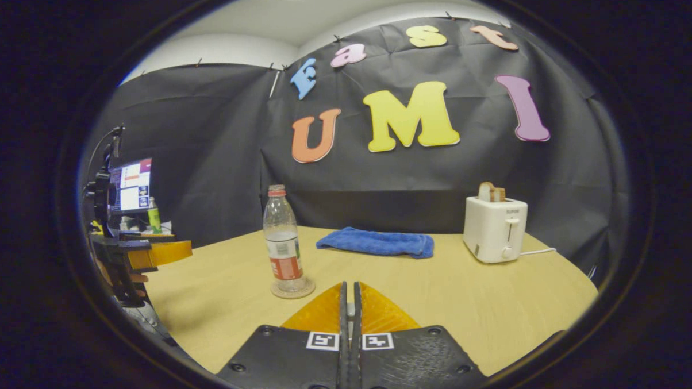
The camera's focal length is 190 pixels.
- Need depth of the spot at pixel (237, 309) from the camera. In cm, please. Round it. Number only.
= 21
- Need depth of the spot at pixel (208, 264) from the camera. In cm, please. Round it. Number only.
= 39
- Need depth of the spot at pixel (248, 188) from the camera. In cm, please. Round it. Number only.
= 108
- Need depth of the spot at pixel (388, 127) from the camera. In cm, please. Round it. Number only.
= 68
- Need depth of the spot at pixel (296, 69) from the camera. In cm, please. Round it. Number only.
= 106
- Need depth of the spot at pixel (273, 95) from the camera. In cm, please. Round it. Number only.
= 119
